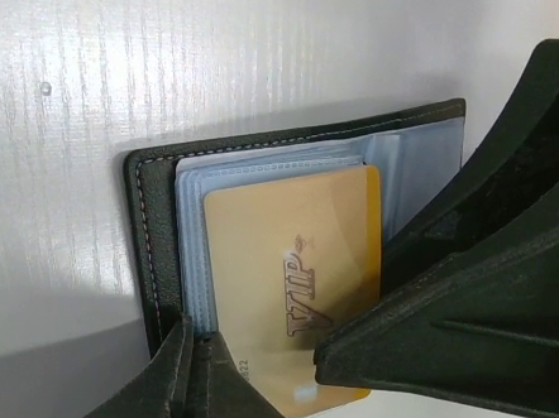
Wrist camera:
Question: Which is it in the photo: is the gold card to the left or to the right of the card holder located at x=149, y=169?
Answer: Right.

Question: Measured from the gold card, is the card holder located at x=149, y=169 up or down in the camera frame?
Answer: Up.

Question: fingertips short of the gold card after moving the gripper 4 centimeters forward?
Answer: No.

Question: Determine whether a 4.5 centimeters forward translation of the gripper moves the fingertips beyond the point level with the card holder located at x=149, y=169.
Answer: Yes.

